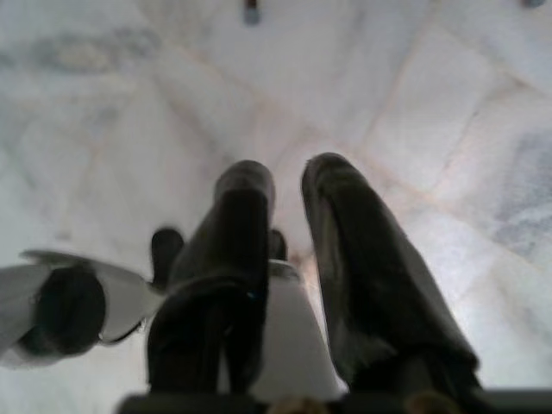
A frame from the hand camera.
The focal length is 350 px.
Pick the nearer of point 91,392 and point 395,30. Point 395,30.
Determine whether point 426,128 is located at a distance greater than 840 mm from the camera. No.
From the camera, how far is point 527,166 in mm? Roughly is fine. Approx. 611 mm.
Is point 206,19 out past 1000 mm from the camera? No.
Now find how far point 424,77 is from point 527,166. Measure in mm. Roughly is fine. Approx. 241 mm.
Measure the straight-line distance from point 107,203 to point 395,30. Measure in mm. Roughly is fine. Approx. 620 mm.
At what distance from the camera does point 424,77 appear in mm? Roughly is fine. Approx. 609 mm.
